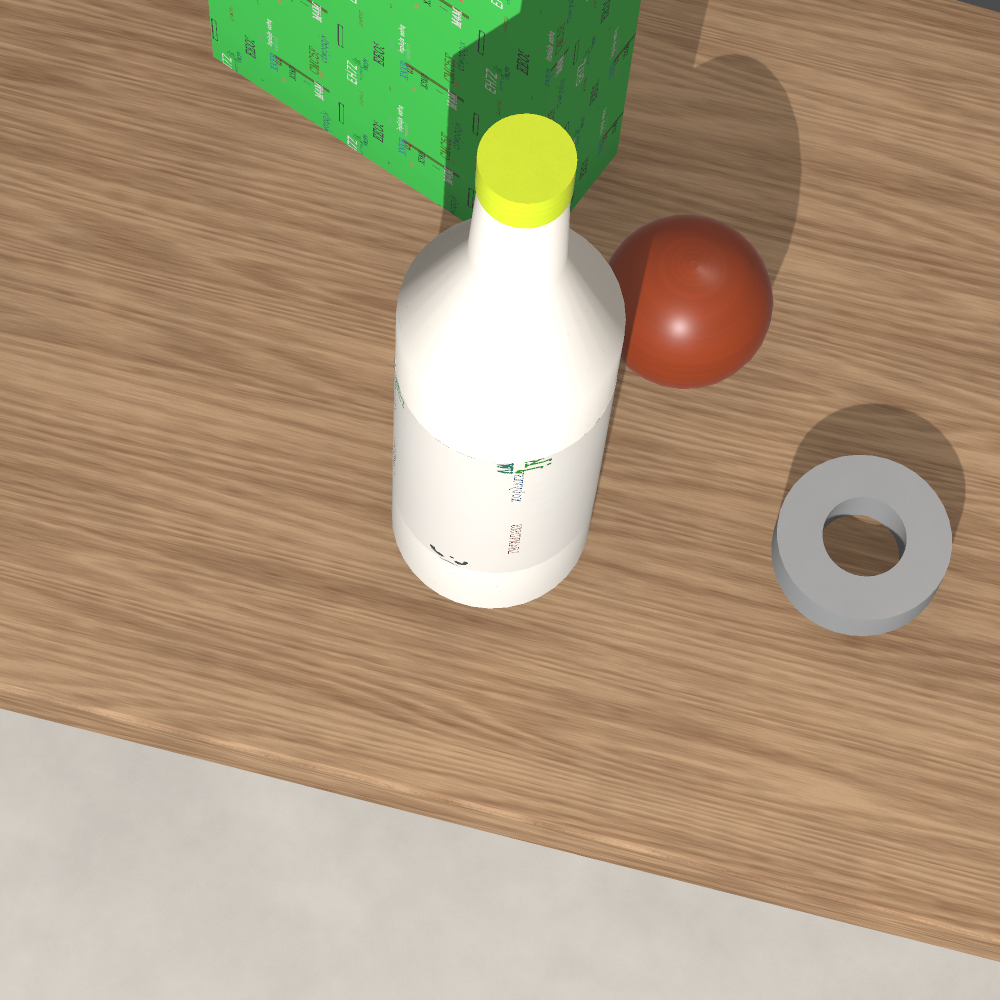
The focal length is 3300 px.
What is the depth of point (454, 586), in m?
1.24
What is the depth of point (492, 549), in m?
1.19
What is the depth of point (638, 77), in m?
1.33
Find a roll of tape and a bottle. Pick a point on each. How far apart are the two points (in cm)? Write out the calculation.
Roll of tape: pixel (879, 501), depth ≈ 125.3 cm
Bottle: pixel (504, 380), depth ≈ 106.4 cm
Offset across the image ≈ 14.8 cm
Depth offset = 125.3 - 106.4 = 18.9 cm
Straight-line distance = sqrt(offset across the image^2 + depth offset^2) = sqrt(14.8^2 + 18.9^2) = 24.0 cm
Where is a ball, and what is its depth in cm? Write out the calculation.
Location: (691, 301)
Edges: (682, 215), (704, 386)
Apparent size = sqrt((704 - 682)^2 + (386 - 215)^2) = 172 px
Real size ≈ 6.5 cm
Distance = focal length * real size / apparent size = 3300 * 6.5 / 172 = 124.7 cm
